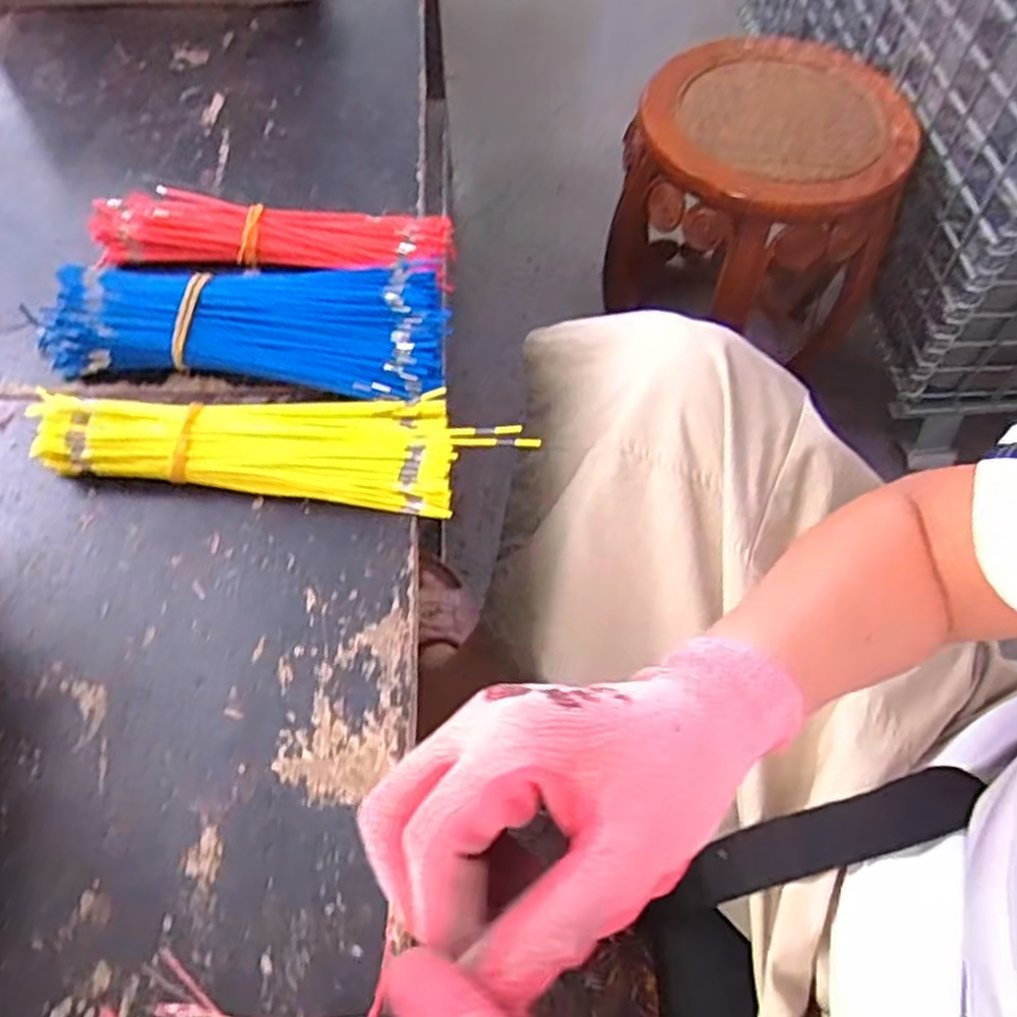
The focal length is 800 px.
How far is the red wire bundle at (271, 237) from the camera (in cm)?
55.8
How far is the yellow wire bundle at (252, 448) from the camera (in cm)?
47.2
